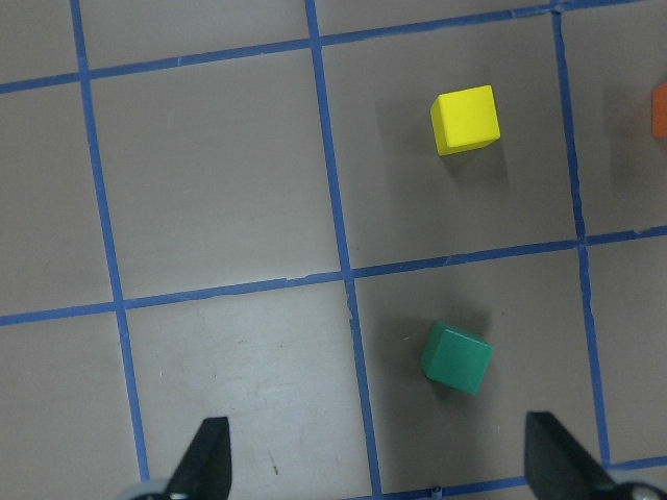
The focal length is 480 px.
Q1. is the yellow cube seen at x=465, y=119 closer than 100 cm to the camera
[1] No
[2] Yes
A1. [2] Yes

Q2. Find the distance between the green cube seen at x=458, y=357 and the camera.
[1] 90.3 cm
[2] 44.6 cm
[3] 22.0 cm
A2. [2] 44.6 cm

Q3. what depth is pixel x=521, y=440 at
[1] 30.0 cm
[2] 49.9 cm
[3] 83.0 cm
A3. [2] 49.9 cm

